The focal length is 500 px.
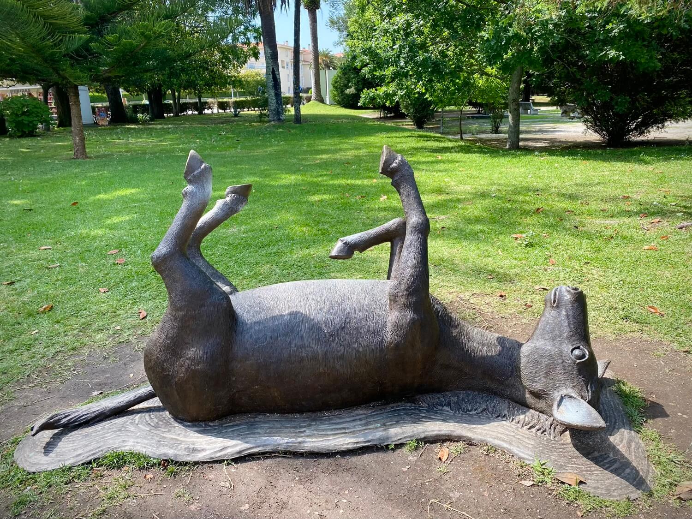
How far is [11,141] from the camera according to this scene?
61.6 feet

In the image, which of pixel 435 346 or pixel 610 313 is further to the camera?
pixel 610 313

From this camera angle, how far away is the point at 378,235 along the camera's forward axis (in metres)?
3.02

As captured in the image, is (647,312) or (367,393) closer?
(367,393)

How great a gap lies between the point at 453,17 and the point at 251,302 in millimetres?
11864

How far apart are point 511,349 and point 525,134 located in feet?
56.3

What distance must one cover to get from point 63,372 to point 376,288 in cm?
247

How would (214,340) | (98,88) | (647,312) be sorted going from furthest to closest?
(98,88) > (647,312) > (214,340)

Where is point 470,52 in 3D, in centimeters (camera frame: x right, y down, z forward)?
(332, -551, 1341)

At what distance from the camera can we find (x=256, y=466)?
2594mm

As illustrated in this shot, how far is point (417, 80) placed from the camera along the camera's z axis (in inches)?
514

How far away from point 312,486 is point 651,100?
14064 millimetres

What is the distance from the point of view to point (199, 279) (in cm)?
266

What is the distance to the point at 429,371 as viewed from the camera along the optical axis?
2828 millimetres

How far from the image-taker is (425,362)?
2.78 m

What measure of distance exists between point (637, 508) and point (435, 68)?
466 inches

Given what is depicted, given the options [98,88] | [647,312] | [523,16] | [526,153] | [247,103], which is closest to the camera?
[647,312]

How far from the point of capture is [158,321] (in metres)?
4.45

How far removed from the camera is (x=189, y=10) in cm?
1552

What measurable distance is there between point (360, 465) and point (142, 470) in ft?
3.71

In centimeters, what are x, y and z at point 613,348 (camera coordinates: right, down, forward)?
(202, 67, 380)

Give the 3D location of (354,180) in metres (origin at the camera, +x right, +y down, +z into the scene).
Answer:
(0.16, -1.57, 10.02)

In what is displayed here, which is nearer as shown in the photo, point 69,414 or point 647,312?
point 69,414
